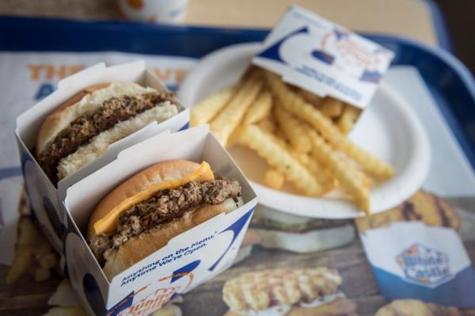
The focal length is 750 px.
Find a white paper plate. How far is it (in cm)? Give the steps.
Pixel: (370, 134)
Endpoints: (180, 86), (425, 177)
Span in pixels = √((425 − 180)² + (177 − 86)²) = 261 px
Physical span ≈ 15.4 cm
Depth = focal length × physical span / span in pixels = 750 × 15.4 / 261 = 44.3 cm
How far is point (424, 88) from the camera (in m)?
0.497
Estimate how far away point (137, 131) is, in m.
0.324
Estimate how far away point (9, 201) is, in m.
0.373
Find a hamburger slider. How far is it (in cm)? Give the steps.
Pixel: (157, 211)
Endpoints: (90, 245), (233, 179)
Span in pixels = √((233 − 90)² + (245 − 179)²) = 157 px
Physical span ≈ 6.4 cm
Depth = focal length × physical span / span in pixels = 750 × 6.4 / 157 = 30.6 cm
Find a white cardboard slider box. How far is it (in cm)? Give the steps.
Pixel: (43, 108)
Endpoints: (31, 204), (142, 62)
Span in pixels = √((142 − 31)² + (204 − 62)²) = 180 px
Physical span ≈ 8.0 cm
Depth = focal length × physical span / span in pixels = 750 × 8.0 / 180 = 33.3 cm
